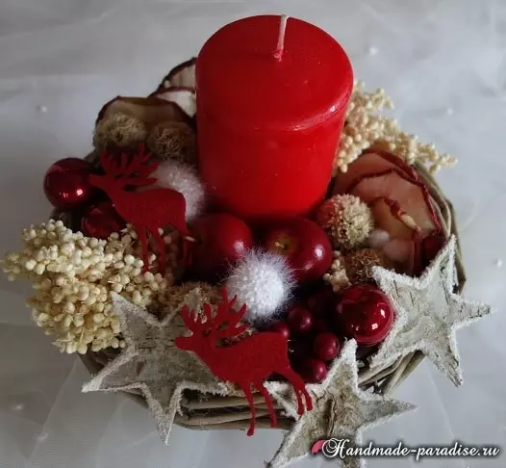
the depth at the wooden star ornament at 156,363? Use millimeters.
The depth is 445 millimeters.
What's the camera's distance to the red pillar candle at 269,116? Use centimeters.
Somewhere near 42.6 centimeters.
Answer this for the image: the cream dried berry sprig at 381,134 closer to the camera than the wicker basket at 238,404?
No.
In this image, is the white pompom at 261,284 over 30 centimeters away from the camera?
Yes.
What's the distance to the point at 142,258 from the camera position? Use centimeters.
I'd estimate 46.2 centimeters.
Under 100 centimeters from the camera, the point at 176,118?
Yes.
